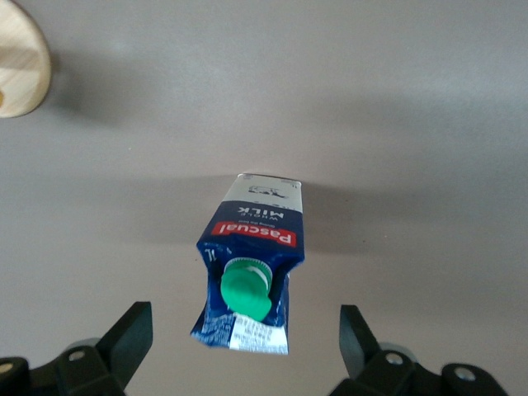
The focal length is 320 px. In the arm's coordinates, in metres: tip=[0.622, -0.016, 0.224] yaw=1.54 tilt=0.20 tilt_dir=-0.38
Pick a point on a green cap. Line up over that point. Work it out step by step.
Green cap: pixel (246, 278)
Going straight down, the gripper lands at: (250, 301)
Gap right in the image ~ -0.002 m
Gap up in the image ~ 0.013 m
Image right, in the arm's axes = (cos(yaw), sin(yaw)) = (cos(1.54), sin(1.54)) = (0.031, 1.000)
Image up, in the arm's axes = (-sin(yaw), cos(yaw)) = (-1.000, 0.031)
Move = gap right * image right + gap up * image up = -0.002 * (0.031, 1.000) + 0.013 * (-1.000, 0.031) = (-0.013, -0.002) m
New position = tip + move = (0.622, -0.016) + (-0.013, -0.002) = (0.609, -0.018) m
Length of the move = sqrt((-0.013)**2 + (-0.002)**2) = 0.013 m
Lined up already (within 0.02 m)? 0.013 < 0.02, so yes
